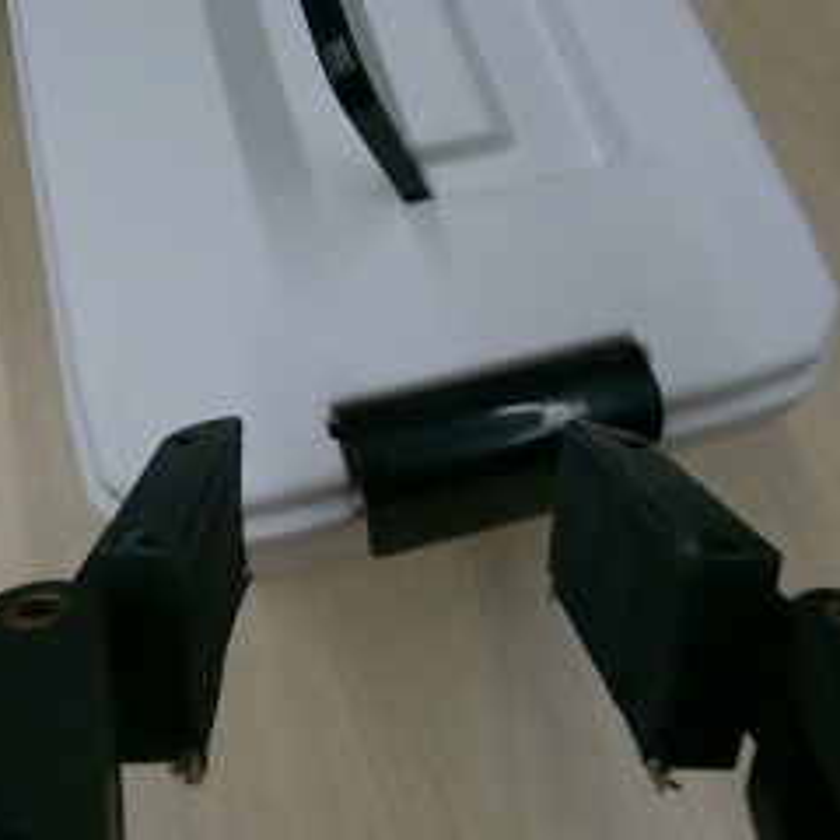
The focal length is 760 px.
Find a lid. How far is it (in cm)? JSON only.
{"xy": [320, 225], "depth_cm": 17.7}
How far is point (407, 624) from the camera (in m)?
0.289
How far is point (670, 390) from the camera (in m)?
0.164
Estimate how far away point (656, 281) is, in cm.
17.1
